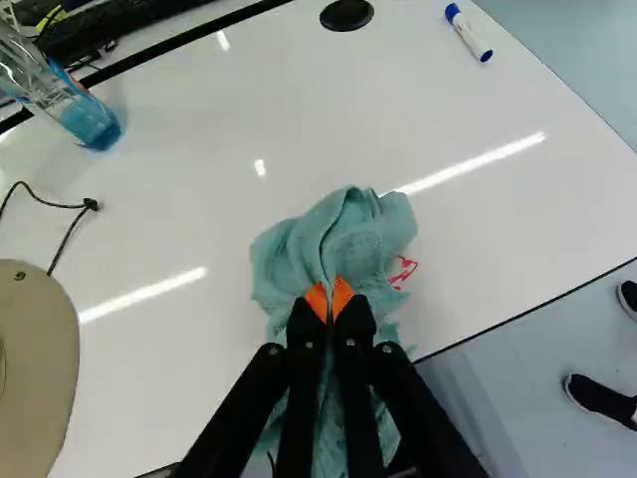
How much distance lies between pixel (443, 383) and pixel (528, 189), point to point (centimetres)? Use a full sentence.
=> Measured in 3D, the distance from pixel (443, 383) to pixel (528, 189) is 86.5 centimeters.
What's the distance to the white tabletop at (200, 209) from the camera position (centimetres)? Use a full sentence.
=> The z-distance from the camera to the white tabletop at (200, 209) is 30.0 centimeters.
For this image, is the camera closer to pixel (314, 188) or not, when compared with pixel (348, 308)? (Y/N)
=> N
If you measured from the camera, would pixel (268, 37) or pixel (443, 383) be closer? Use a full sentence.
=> When pixel (268, 37) and pixel (443, 383) are compared by distance to the camera, the closer is pixel (268, 37).
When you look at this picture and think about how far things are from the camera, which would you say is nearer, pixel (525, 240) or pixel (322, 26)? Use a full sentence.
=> Weighing pixel (525, 240) against pixel (322, 26) for camera distance, the nearer is pixel (525, 240).
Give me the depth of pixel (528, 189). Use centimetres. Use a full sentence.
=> Pixel (528, 189) is at a depth of 26.1 centimeters.
